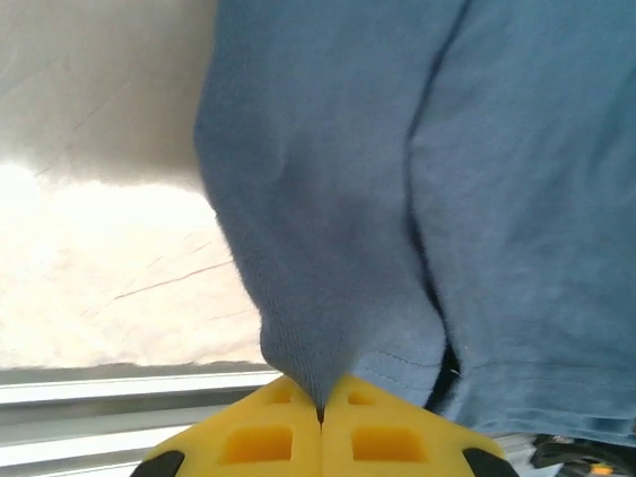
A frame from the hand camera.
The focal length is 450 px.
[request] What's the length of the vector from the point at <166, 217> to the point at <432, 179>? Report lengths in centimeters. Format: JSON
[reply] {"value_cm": 9.7}
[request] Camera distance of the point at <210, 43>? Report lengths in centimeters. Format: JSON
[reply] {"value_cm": 12.0}
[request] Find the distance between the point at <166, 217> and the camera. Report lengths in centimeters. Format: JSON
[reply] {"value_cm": 13.9}
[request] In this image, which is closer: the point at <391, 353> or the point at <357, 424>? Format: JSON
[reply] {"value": "point at <357, 424>"}
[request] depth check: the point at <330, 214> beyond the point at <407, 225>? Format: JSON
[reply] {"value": false}
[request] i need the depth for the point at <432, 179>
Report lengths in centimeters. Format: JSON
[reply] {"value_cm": 16.8}
